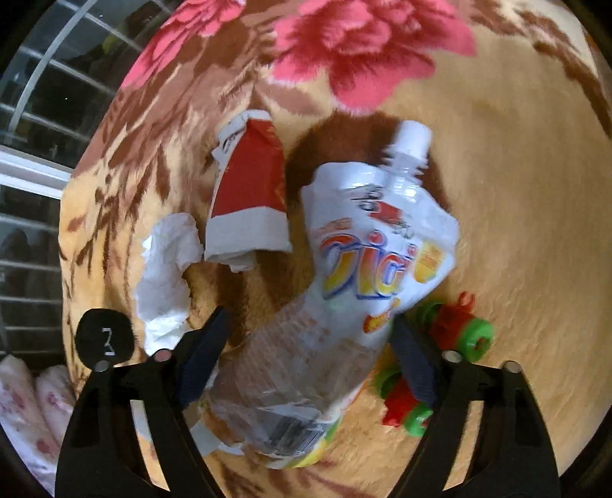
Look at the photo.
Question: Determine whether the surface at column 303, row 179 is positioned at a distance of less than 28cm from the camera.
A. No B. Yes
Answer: B.

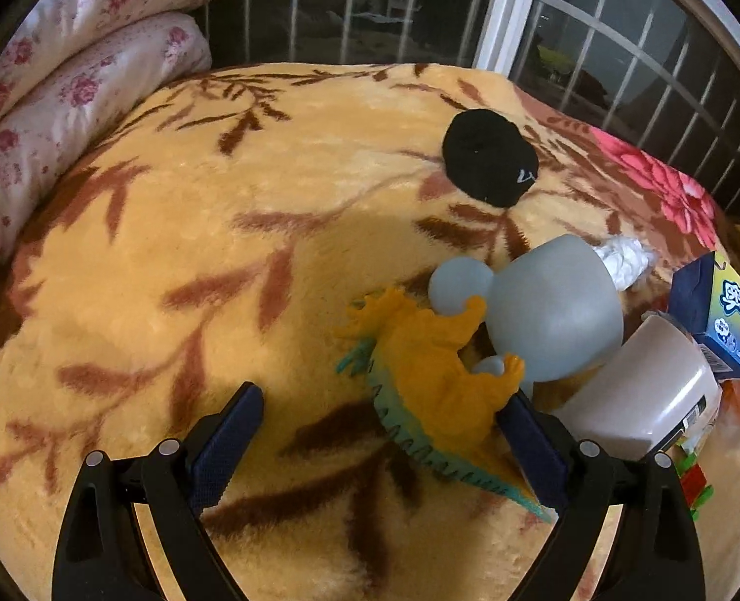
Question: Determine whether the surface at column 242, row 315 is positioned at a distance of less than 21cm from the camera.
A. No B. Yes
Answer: B.

